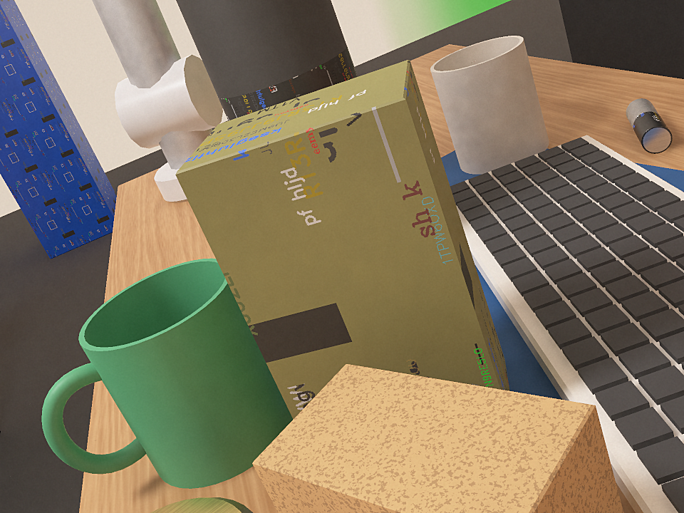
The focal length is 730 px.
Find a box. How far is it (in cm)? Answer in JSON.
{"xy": [345, 238], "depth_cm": 28.4}
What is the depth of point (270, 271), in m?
0.295
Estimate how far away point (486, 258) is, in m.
0.450
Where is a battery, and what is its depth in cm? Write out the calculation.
Pixel: (648, 126)
Opposite edges: (636, 134), (660, 117)
Span in the image = √((660 - 636)² + (134 - 117)²) = 29 px
Real span ≈ 2.1 cm
Distance = focal length × real span / span in the image = 730 × 2.1 / 29 = 52.9 cm
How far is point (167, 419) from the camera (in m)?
0.355
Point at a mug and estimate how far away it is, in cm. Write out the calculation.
Pixel: (490, 104)
Opposite edges: (445, 119), (536, 91)
Span in the image = √((536 - 445)² + (119 - 91)²) = 95 px
Real span ≈ 7.6 cm
Distance = focal length × real span / span in the image = 730 × 7.6 / 95 = 58.4 cm
